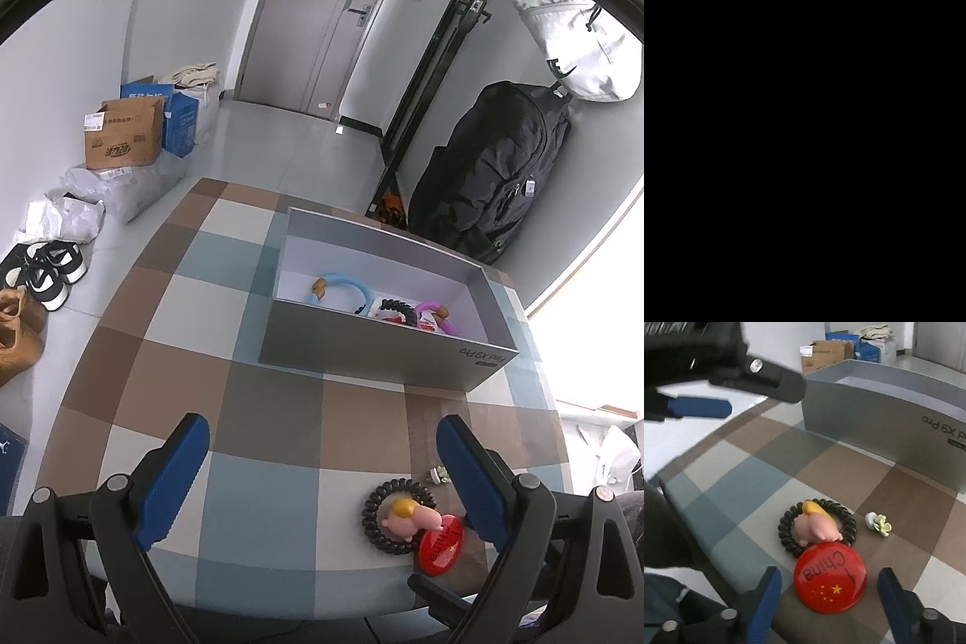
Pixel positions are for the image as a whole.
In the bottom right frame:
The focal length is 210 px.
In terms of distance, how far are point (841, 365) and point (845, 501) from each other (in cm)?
17.9

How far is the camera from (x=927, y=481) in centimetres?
16.2

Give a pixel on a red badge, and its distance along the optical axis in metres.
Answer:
[830, 582], 0.109 metres

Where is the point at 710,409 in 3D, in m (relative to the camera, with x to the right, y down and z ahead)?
(-0.081, -0.065, 0.164)

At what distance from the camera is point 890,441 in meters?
0.17

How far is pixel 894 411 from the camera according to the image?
153 millimetres

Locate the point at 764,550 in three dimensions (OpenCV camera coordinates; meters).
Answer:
(-0.028, 0.045, 0.140)

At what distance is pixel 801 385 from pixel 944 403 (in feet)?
0.59

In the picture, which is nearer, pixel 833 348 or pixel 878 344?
pixel 833 348

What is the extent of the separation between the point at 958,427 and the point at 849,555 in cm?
11.9

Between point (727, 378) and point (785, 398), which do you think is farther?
point (785, 398)

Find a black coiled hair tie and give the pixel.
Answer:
(785,529)

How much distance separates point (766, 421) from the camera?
26.7 cm

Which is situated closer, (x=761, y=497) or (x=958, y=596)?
(x=958, y=596)

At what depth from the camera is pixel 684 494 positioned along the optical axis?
19.7cm

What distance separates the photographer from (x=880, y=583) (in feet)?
0.32

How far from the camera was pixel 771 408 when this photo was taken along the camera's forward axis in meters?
0.29

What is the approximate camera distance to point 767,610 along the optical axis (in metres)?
0.08

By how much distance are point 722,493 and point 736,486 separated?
1.5cm
